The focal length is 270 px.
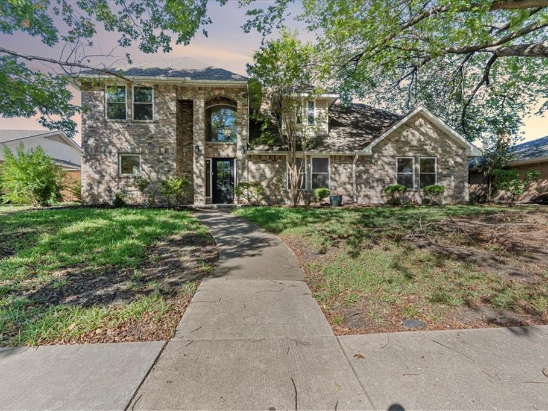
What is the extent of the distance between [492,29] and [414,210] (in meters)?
6.87

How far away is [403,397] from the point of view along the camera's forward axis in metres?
1.76

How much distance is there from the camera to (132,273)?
13.0 ft

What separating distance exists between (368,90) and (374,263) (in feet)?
50.7

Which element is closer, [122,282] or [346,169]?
[122,282]

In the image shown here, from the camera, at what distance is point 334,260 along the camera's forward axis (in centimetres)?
458

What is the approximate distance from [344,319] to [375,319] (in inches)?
12.7

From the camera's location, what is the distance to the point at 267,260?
15.4ft

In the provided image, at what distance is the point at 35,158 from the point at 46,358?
12.3 meters

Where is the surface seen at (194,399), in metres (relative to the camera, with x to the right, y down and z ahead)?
(-0.52, 1.26, 1.76)

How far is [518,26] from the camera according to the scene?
8.08 meters

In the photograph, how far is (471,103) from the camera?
639 inches

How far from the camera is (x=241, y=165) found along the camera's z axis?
13.0m

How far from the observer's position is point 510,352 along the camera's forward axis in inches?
87.5

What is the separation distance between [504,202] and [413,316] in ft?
49.1

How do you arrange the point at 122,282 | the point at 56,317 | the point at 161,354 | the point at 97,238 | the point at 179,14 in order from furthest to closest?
the point at 179,14
the point at 97,238
the point at 122,282
the point at 56,317
the point at 161,354

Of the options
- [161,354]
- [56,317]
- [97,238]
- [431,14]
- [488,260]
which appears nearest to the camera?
[161,354]

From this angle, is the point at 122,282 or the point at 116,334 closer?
the point at 116,334

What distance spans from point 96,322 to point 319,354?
2174 millimetres

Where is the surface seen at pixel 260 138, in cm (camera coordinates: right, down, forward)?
(-63, -306, 1231)

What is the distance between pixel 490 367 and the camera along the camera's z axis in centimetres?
203

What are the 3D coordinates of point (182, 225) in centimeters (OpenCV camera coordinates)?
(-236, 51, 701)

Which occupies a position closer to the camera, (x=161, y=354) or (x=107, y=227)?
(x=161, y=354)
